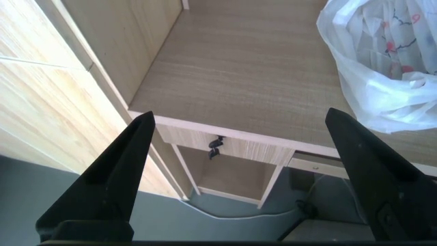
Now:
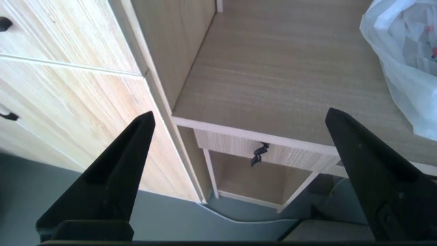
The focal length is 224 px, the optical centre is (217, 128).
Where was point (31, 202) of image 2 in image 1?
[15, 201]
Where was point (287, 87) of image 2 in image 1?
[243, 81]
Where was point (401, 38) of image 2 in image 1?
[358, 33]
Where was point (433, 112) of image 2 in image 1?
[369, 103]
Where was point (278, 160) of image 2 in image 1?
[239, 154]
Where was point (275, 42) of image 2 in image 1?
[236, 38]
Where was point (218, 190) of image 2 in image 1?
[198, 186]
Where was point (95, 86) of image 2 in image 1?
[48, 81]
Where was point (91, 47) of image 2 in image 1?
[31, 42]
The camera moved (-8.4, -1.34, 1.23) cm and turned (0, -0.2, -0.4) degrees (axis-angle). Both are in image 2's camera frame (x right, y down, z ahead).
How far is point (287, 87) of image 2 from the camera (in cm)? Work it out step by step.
Same point in image 1: (243, 81)
Lens distortion: small
Corrected for the turn = (243, 81) rotated by (0, 0.2, 0.4) degrees = (244, 81)
Parallax in x = 244 - 287 = -43 px
Pixels from centre = 244 - 217 = 27 px
Depth = (focal length × move right - pixels from centre × move ahead) / parallax = (224 × (-8.4) - 27 × 1.23) / (-43) = (-1881.6 - 33.21) / (-43) = -1914.81 / (-43) = 44.5 cm
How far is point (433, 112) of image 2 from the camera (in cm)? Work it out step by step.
Same point in image 1: (369, 103)
Lens distortion: small
Corrected for the turn = (369, 103) rotated by (0, 0.2, 0.4) degrees = (370, 104)
Parallax in x = 370 - 433 = -63 px
Pixels from centre = 370 - 217 = 153 px
Depth = (focal length × move right - pixels from centre × move ahead) / parallax = (224 × (-8.4) - 153 × 1.23) / (-63) = (-1881.6 - 188.19) / (-63) = -2069.79 / (-63) = 32.9 cm
